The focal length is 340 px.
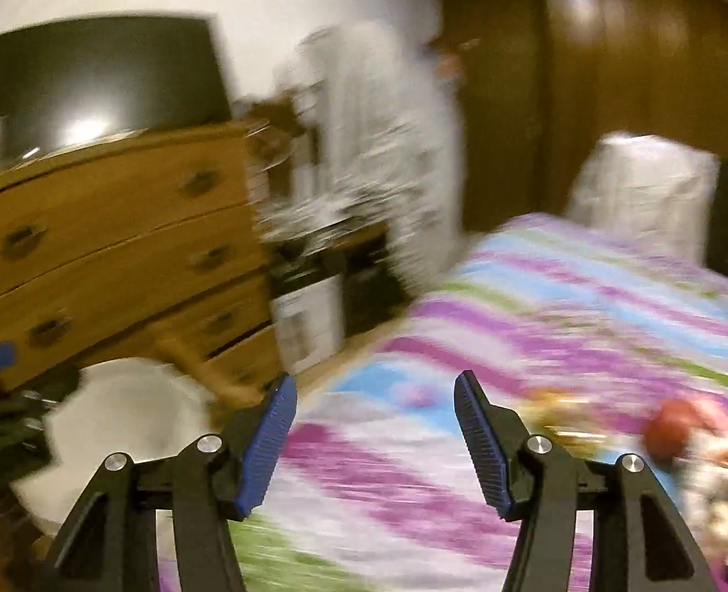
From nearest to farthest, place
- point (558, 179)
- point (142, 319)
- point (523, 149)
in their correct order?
1. point (142, 319)
2. point (558, 179)
3. point (523, 149)

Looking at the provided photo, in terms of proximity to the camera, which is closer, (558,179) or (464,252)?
(558,179)

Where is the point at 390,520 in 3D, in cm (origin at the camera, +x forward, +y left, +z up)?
(22.5, -1.9, -17.6)

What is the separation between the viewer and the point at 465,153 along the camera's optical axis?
95.26 inches

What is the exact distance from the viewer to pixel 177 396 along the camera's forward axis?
311 mm

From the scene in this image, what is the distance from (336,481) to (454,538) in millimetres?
110

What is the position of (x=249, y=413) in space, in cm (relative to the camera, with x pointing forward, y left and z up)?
(9.1, 3.4, -3.4)

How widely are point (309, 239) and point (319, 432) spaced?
0.86 m

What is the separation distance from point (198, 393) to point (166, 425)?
0.268ft

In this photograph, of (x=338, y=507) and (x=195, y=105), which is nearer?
(x=338, y=507)

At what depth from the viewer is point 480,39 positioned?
6.679ft

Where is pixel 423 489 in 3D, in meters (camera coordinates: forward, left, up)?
(0.253, -0.049, -0.165)

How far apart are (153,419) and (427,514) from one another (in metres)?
0.36

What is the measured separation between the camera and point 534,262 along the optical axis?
73.3 cm

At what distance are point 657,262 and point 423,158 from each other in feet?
3.72

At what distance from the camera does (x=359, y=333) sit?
54.12 inches

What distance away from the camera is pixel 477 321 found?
500 mm

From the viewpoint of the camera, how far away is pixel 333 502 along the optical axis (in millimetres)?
238

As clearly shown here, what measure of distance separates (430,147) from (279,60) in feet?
2.84

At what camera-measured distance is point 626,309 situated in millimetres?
537

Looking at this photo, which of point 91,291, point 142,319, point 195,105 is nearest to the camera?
point 91,291

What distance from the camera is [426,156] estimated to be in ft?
5.08

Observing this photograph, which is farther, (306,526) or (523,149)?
(523,149)
